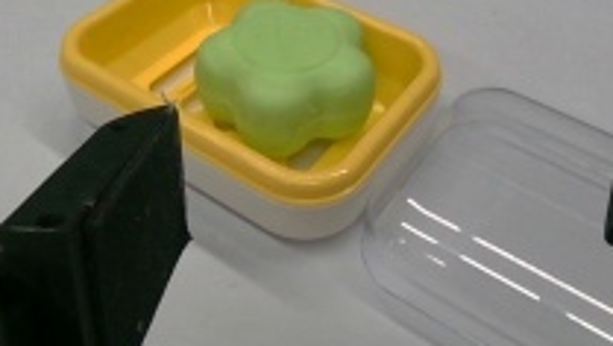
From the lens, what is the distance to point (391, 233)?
0.227 m

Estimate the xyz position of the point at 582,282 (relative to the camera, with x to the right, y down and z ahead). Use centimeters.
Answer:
(9.3, 3.7, 21.3)

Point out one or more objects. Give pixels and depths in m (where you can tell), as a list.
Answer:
- clear plastic lid (541,256)
- yellow soap dish (107,33): 0.252 m
- green flower-shaped soap (285,71): 0.215 m

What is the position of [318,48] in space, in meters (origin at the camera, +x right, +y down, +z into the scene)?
(0.004, -0.044, 0.223)

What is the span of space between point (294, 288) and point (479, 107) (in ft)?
0.374

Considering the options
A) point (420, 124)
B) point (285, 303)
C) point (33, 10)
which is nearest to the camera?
point (285, 303)

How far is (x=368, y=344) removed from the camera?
0.661 feet

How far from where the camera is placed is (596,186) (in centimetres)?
24.0

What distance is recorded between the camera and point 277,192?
20.1cm

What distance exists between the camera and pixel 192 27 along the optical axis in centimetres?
28.3

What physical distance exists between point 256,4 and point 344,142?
62 mm

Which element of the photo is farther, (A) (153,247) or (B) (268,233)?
(B) (268,233)

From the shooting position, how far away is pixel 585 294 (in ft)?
0.692

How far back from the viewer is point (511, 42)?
0.981ft

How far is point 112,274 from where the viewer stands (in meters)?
0.073

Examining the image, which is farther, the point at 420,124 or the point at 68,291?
the point at 420,124

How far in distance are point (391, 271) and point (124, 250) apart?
15.2 cm
